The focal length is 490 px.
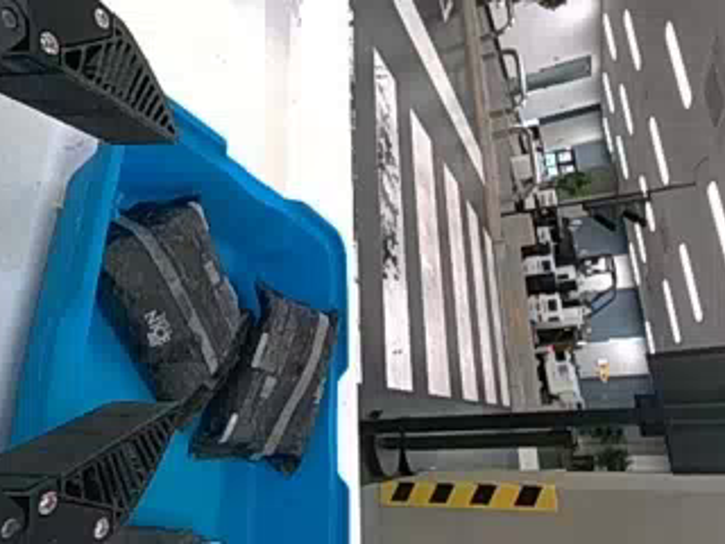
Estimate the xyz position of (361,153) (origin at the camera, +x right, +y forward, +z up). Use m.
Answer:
(-0.008, 2.778, 0.672)

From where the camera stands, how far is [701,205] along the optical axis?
6578 millimetres

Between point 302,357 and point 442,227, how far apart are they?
4045mm

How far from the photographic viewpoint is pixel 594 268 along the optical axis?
34.964 feet

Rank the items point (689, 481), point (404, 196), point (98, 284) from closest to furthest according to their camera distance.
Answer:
point (98, 284)
point (689, 481)
point (404, 196)

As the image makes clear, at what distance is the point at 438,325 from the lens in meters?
3.698

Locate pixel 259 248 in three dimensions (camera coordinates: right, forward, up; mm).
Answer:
(-83, 397, 19)

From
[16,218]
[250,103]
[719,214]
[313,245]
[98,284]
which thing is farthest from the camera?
[719,214]

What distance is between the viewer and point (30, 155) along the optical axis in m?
0.260

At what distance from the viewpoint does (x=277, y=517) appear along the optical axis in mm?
367

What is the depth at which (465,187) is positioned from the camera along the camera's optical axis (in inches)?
218.99

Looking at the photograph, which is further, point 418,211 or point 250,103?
point 418,211

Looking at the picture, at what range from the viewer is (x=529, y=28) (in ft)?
28.968

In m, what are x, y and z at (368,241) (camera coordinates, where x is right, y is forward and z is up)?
(0.029, 2.685, 0.167)

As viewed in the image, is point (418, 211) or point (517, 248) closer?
point (418, 211)

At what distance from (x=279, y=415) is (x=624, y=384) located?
12879mm

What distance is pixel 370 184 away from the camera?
2856 millimetres

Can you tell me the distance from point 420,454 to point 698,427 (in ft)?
5.935

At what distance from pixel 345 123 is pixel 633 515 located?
2.000 m

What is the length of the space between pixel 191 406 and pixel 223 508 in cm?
9.7

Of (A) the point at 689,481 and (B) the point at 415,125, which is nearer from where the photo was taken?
(A) the point at 689,481

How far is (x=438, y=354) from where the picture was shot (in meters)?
3.586

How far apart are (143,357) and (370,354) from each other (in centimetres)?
225.8
